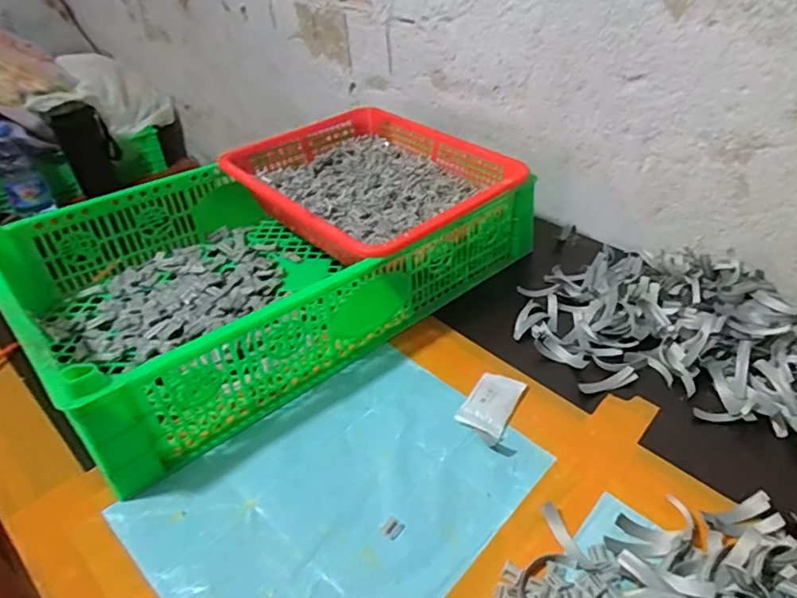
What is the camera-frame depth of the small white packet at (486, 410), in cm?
47.0
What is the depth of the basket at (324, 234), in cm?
63.8
